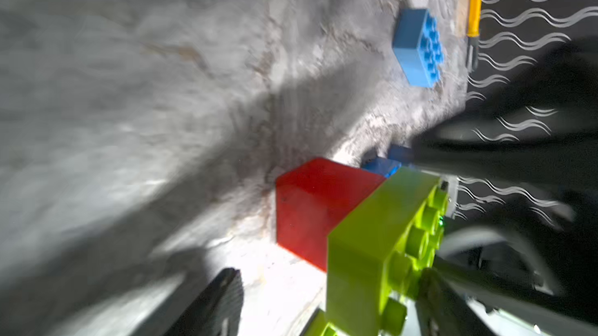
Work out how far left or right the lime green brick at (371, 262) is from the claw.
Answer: right by 12mm
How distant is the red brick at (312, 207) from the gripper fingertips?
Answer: 27mm
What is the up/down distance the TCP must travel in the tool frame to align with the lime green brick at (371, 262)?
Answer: up by 22mm
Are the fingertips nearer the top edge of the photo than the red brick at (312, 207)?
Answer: no
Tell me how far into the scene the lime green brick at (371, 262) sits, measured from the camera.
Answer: 77mm
